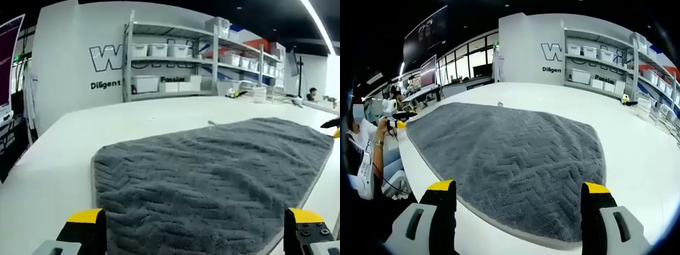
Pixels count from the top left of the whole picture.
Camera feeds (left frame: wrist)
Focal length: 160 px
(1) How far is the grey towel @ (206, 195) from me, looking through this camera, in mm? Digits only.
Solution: 178
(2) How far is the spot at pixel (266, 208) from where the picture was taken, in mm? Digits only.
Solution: 140
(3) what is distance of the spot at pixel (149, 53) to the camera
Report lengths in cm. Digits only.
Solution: 227.5
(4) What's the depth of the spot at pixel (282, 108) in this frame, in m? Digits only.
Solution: 0.926
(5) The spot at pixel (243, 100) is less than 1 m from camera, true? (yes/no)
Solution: no
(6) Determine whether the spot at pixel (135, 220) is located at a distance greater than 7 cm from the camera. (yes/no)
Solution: yes
